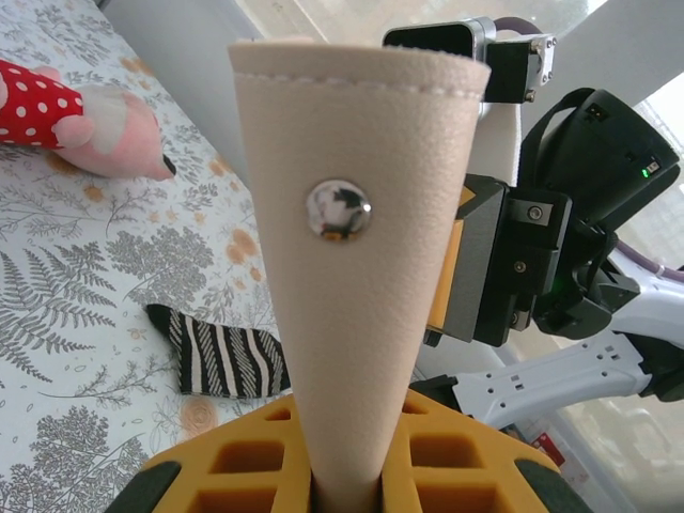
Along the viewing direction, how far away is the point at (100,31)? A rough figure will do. roughly 63 centimeters
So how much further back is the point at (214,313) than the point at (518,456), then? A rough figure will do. roughly 40 centimeters
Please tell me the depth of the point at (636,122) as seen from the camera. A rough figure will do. roughly 20 centimeters
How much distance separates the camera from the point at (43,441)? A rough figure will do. roughly 27 centimeters
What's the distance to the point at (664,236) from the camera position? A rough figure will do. roughly 74 centimeters
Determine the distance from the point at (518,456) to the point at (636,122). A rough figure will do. roughly 21 centimeters
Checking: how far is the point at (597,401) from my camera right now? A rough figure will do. roughly 84 centimeters
